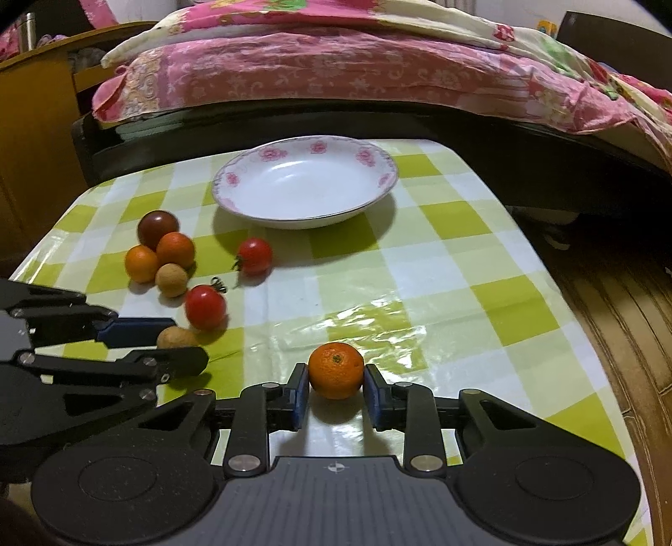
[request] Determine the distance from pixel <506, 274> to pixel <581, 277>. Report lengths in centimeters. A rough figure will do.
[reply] 61cm.
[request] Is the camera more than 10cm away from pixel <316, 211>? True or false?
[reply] True.
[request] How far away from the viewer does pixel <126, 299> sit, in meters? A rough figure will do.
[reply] 0.22m.
